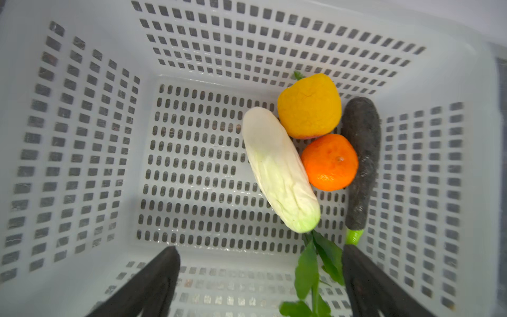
If this photo were printed on thin paper and viewed from the printed side, on which side would the white basket at <82, 137> be: right or left?
1: left
2: right
1
Sorting by position in the frame with the highest in the image listed first, which of the yellow fruit at <308, 106> or the white cabbage at <280, 169> comes first?
1: the white cabbage
2: the yellow fruit
2
